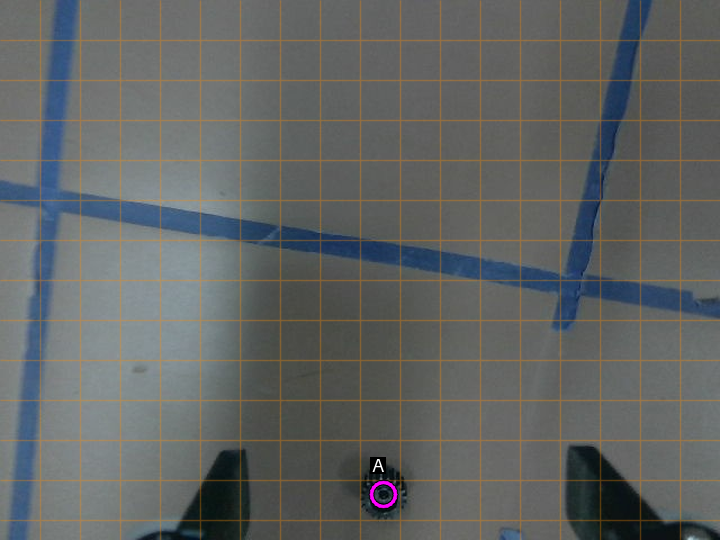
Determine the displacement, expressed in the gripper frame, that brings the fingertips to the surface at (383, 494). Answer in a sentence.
The gripper-frame move from the fingertips to the surface at (383, 494) is 0.1 inches left, 2.2 inches down and 3.1 inches forward.

